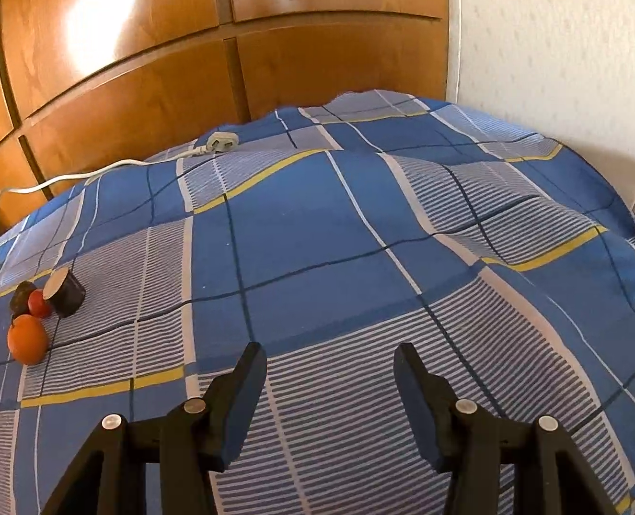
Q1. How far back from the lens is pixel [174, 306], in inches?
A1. 6.6 inches

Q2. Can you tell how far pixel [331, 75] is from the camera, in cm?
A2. 40.4 centimetres

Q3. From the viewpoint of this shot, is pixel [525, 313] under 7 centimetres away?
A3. no

